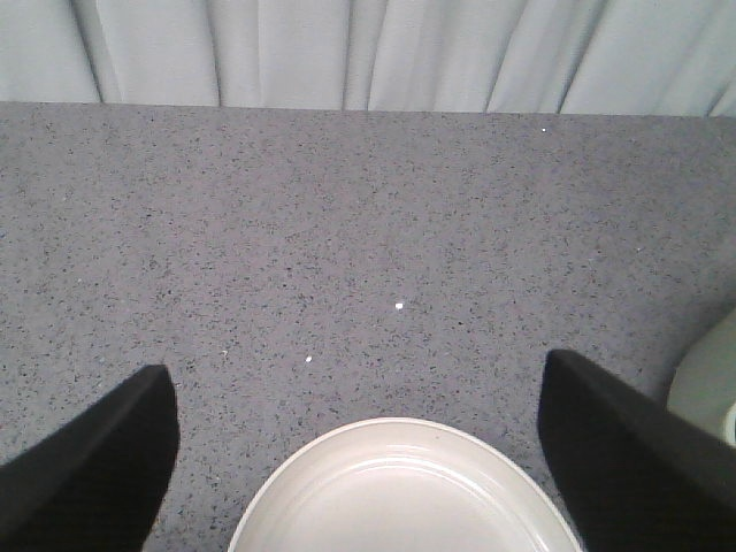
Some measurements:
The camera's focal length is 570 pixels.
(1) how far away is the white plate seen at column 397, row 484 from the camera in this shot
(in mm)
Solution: 347 mm.
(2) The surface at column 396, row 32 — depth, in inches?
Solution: That's 21.4 in.
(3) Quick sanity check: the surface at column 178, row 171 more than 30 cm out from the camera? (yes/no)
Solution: yes
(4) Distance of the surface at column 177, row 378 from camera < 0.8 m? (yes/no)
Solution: yes
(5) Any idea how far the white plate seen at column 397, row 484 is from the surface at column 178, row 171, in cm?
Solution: Straight line: 34.2 cm.
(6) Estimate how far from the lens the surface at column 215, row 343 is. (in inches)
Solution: It's 16.3 in away.
